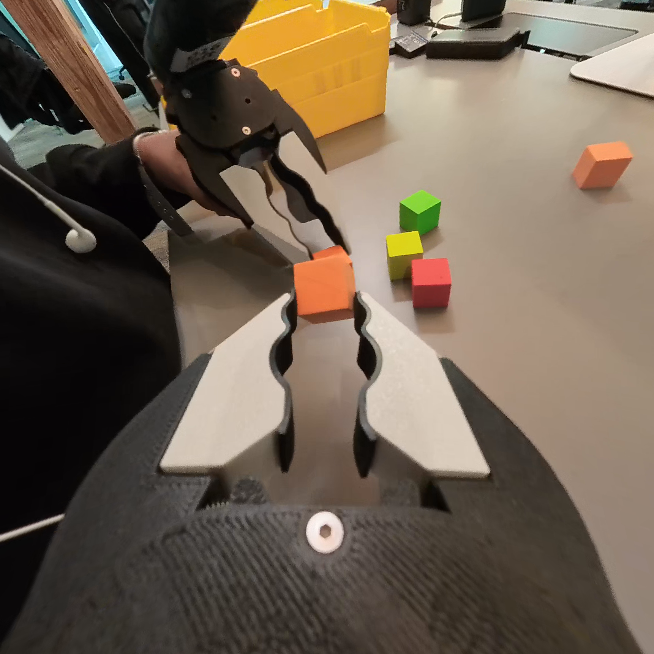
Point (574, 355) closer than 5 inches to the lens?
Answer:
No.
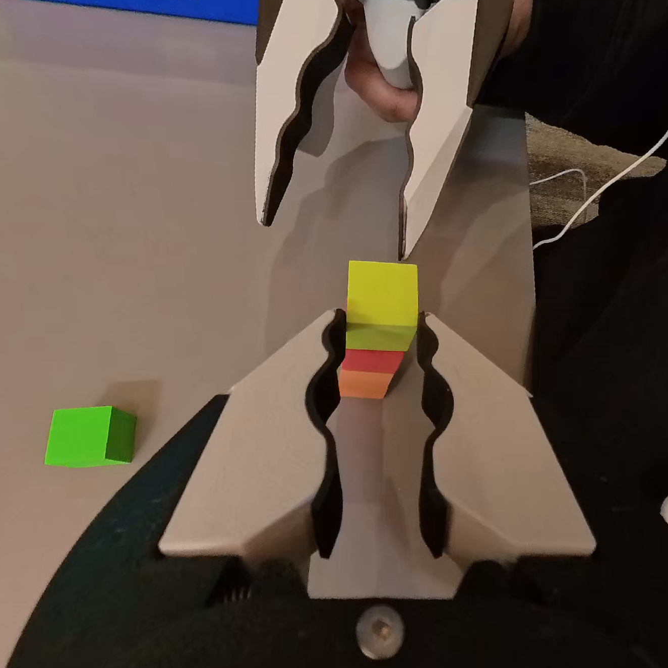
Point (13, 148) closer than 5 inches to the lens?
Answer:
No.
